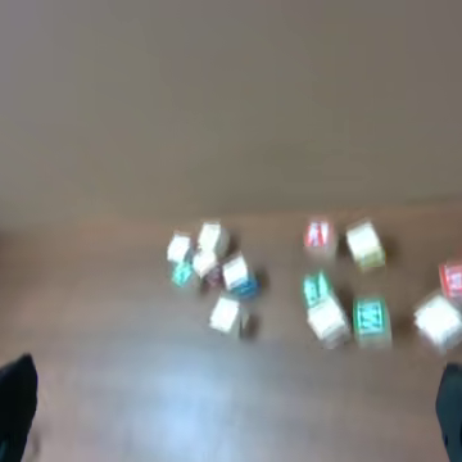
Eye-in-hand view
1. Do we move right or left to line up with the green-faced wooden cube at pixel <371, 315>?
right
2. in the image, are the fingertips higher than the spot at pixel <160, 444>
Yes.
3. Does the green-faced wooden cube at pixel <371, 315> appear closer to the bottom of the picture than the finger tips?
No.
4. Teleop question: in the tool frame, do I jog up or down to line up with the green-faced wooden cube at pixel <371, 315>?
Down.
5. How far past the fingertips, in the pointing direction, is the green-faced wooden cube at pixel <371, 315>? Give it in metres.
0.255 m.
